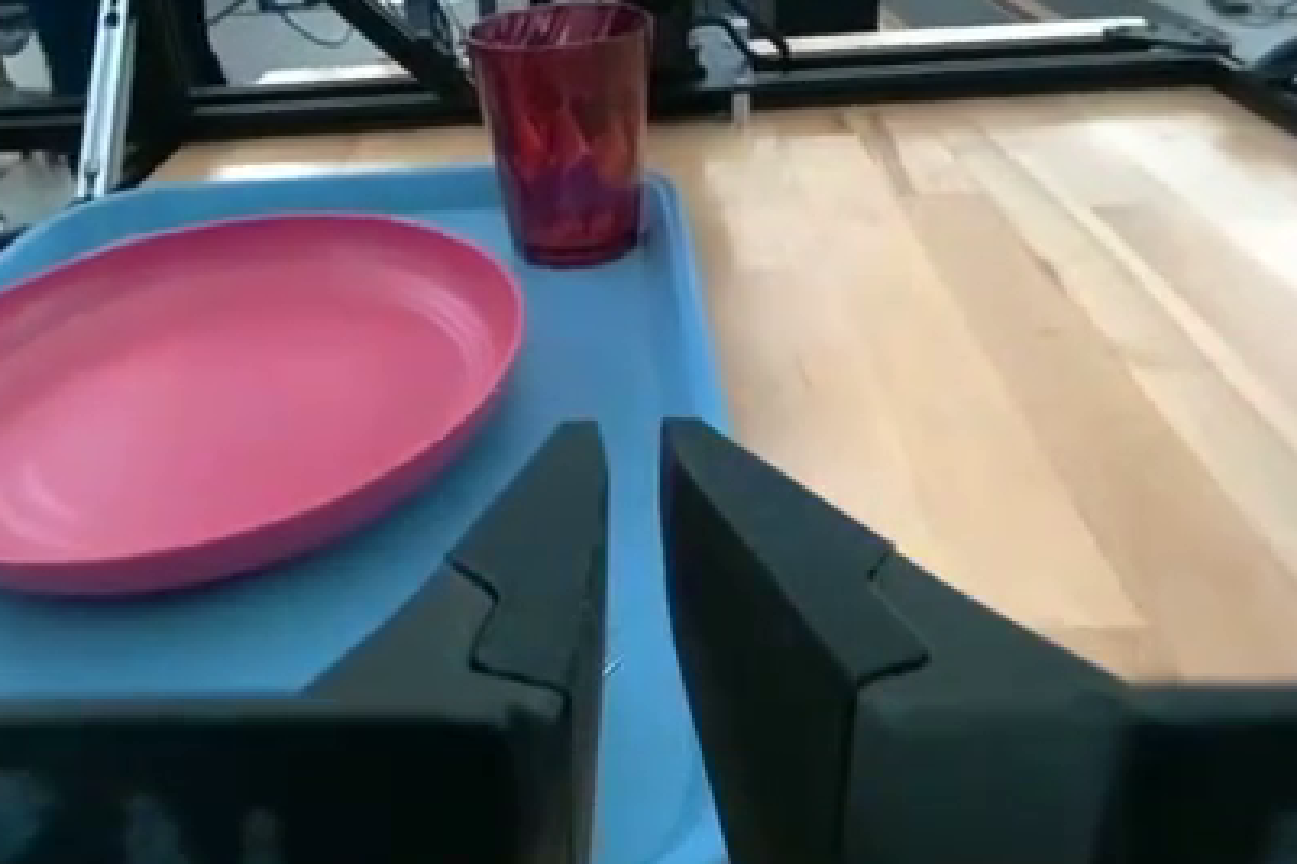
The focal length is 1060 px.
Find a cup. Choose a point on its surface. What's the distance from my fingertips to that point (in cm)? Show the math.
Where the fingertips would meet: at (649, 480), depth ~ 10.9 cm
Cup: at (564, 127), depth ~ 47.8 cm
Forward = object depth - fingertip depth = 47.8 - 10.9 = 36.9 cm
Right of the fingertips ~ -0.3 cm
Down from the fingertips ~ -9.7 cm
Distance = sqrt(forward**2 + right**2 + down**2) = sqrt(36.9**2 + (-0.3)**2 + (-9.7)**2) = 38.2 cm
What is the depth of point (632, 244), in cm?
52.5
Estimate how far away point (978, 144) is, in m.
0.63
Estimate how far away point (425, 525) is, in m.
0.35
